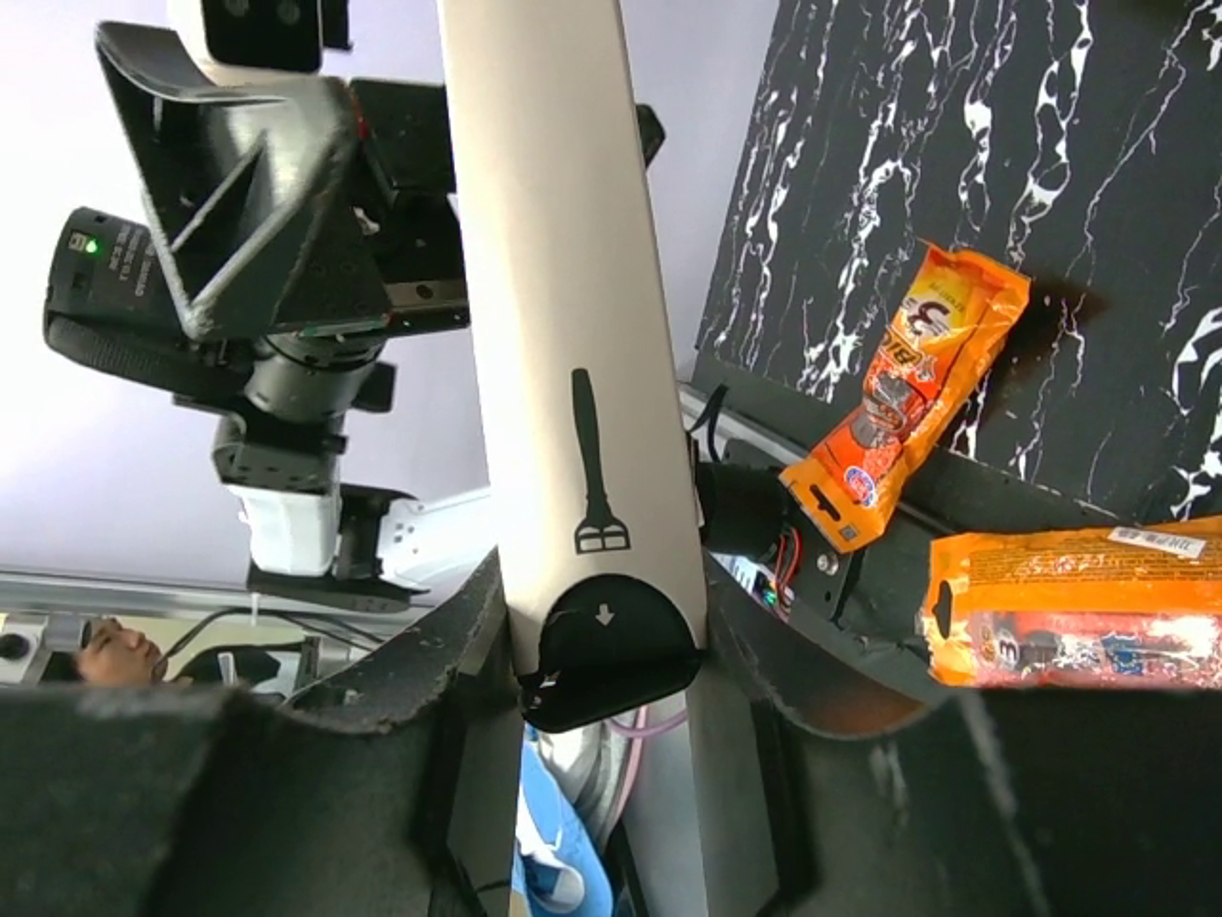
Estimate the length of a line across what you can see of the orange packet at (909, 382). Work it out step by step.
Physical size ≈ 17.0 cm
Opposite edges: (817, 524), (989, 260)
Apparent size = √((989 − 817)² + (524 − 260)²) = 315 px
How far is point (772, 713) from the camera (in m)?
0.07
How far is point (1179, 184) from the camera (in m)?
0.29
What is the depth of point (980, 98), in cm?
40.5
